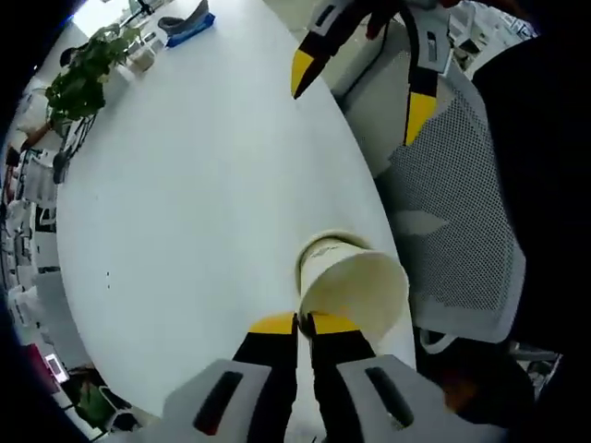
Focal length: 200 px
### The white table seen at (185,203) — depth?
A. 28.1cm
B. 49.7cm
A. 28.1cm

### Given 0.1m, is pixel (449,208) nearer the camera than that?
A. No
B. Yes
A. No

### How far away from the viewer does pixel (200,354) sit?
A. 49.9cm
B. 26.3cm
B. 26.3cm

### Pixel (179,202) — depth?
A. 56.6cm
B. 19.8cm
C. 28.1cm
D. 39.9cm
C. 28.1cm

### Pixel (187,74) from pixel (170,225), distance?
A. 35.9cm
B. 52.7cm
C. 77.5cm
A. 35.9cm

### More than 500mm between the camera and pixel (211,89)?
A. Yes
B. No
B. No

